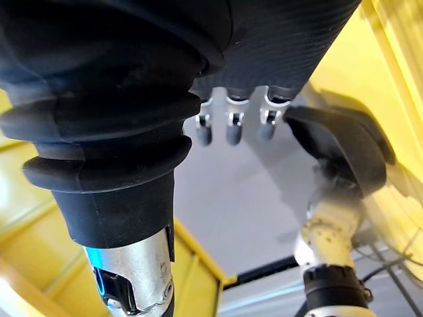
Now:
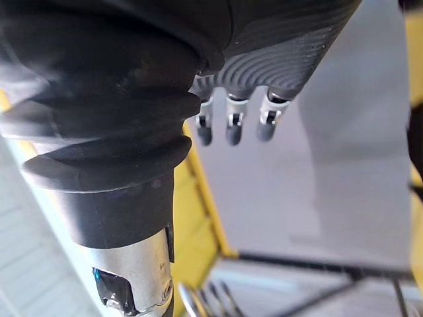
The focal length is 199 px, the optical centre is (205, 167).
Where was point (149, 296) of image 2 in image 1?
moved
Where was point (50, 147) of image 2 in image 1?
on the gripper
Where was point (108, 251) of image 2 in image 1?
on the gripper
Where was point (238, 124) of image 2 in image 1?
on the gripper
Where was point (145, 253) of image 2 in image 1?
on the gripper
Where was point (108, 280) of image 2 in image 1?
on the gripper
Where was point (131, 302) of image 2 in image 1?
on the gripper
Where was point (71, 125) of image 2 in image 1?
on the gripper
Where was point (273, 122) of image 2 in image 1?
on the gripper
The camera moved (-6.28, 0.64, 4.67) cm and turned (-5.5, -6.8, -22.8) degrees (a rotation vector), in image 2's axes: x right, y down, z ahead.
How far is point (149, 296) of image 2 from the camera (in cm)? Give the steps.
Match in image 1: it moved, so can't triangulate
Estimated depth ≈ 8.7 cm
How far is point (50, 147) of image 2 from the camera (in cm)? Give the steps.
Match in image 1: it moves with the camera, so can't triangulate
Estimated depth ≈ 5.4 cm
